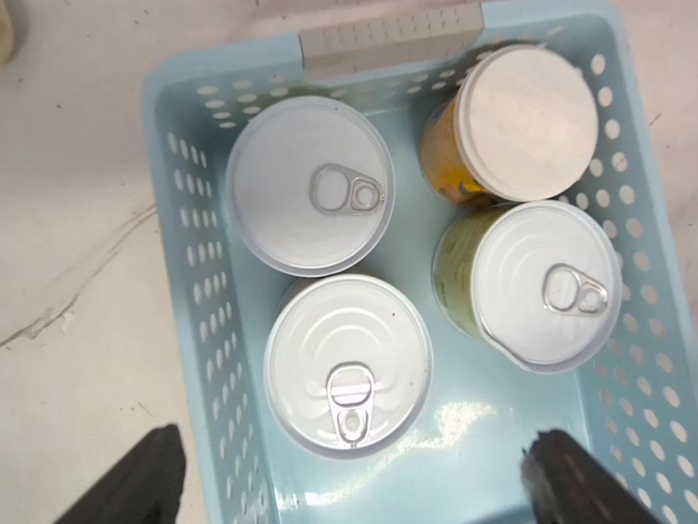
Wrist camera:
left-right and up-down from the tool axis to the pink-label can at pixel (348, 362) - 1 cm to the left, 6 cm down.
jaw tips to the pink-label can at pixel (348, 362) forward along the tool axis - 8 cm.
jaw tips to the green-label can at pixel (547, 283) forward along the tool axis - 11 cm.
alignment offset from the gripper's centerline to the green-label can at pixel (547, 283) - 9 cm to the right, 4 cm down.
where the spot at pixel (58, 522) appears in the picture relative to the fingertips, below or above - Below.
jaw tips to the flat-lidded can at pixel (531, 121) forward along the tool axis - 13 cm.
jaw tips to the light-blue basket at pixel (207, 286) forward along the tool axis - 10 cm.
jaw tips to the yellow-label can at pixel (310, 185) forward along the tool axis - 12 cm.
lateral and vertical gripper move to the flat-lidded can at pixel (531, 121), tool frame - 7 cm to the right, 3 cm up.
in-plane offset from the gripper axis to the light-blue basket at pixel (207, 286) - 7 cm to the left, 3 cm down.
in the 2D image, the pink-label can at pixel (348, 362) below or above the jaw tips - Above.
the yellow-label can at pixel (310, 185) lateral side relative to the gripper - Left.
